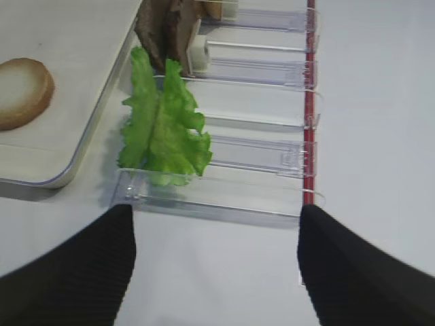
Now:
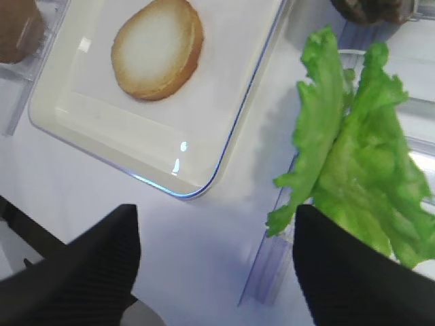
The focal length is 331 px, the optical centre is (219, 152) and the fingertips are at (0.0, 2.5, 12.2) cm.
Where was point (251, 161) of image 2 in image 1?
[100, 162]
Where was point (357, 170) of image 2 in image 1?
[167, 119]
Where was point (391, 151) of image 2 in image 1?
[180, 95]
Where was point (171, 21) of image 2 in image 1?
[26, 73]
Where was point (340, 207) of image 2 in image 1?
[164, 163]
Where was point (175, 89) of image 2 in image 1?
[28, 120]
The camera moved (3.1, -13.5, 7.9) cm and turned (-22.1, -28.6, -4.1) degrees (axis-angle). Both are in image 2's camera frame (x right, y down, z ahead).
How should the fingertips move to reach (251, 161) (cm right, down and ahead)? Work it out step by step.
Match in image 1: (100, 162)
Lens distortion: small
Without the rotation = (100, 162) rotated by (22.1, 28.6, 4.1) degrees = (275, 26)
Disparity in y = 26 - 161 = -135 px
Pixels from centre = 26 - 152 = -126 px
Depth = (focal length * move down - pixels from centre * move ahead) / disparity = (331 * (-13.5) - (-126) * 7.9) / (-135) = (-4468.5 - (-995.4)) / (-135) = -3473.1 / (-135) = 25.7 cm
Right of the camera = (x - centre x) * depth / focal length = (251 - 219) * 25.7 / 331 = 2.5 cm
Down from the camera = (y - centre y) * depth / focal length = (161 - 152) * 25.7 / 331 = 0.7 cm
From the fingertips = (right, down, depth) - fingertips = (2.5, 0.7, 25.7) - (0.0, 2.5, 12.2) = (2.5, -1.8, 13.5) cm
Would closing now pinch that exact spot? no
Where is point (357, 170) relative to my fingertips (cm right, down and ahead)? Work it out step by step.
Match in image 1: (167, 119)
Lens distortion: small
Without the rotation = (167, 119) rotated by (22.1, 28.6, 4.1) degrees = (352, -29)
Disparity in y = -29 - 170 = -199 px
Pixels from centre = -29 - 152 = -181 px
Depth = (focal length * move down - pixels from centre * move ahead) / disparity = (331 * (-13.5) - (-181) * 7.9) / (-199) = (-4468.5 - (-1429.9)) / (-199) = -3038.6 / (-199) = 15.3 cm
Right of the camera = (x - centre x) * depth / focal length = (357 - 219) * 15.3 / 331 = 6.4 cm
Down from the camera = (y - centre y) * depth / focal length = (170 - 152) * 15.3 / 331 = 0.8 cm
From the fingertips = (right, down, depth) - fingertips = (6.4, 0.8, 15.3) - (0.0, 2.5, 12.2) = (6.4, -1.7, 3.1) cm
Would closing now pinch that exact spot? no
